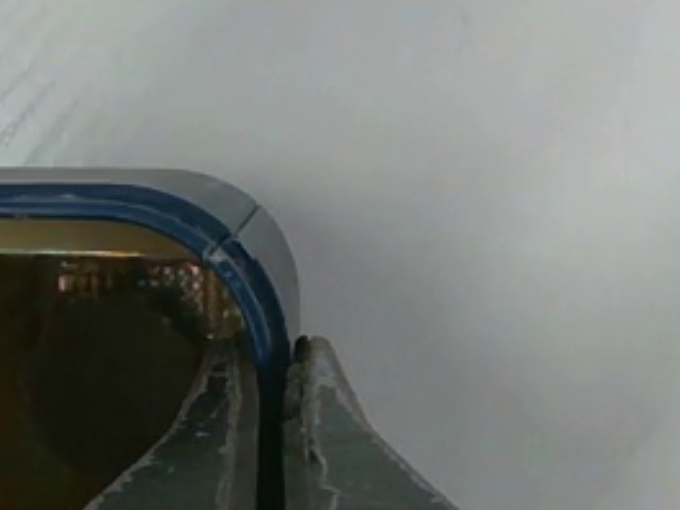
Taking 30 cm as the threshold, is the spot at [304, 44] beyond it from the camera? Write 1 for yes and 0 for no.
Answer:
0
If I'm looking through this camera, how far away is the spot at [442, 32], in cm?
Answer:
approx. 20.8 cm
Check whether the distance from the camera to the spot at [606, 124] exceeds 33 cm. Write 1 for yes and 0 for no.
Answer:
0
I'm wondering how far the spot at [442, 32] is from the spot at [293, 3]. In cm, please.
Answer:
approx. 2.8 cm
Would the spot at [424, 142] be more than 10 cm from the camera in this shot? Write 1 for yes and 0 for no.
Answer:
1
